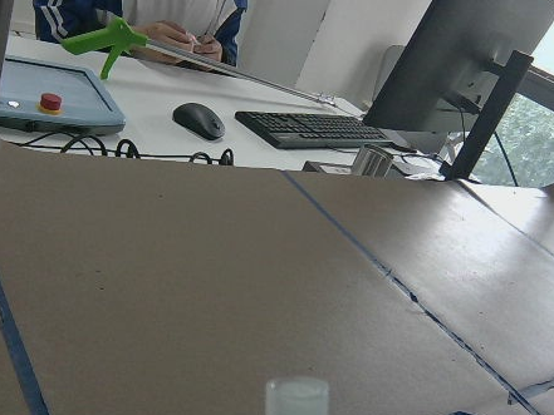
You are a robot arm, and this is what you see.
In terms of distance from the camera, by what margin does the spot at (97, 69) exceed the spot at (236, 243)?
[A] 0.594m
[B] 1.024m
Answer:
[A] 0.594m
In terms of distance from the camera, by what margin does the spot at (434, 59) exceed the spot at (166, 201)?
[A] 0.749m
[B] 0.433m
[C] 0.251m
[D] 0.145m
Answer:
[B] 0.433m
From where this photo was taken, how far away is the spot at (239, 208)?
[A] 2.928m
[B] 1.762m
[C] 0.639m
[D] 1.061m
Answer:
[C] 0.639m
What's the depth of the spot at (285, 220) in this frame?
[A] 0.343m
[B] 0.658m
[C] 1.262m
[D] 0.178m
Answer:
[B] 0.658m
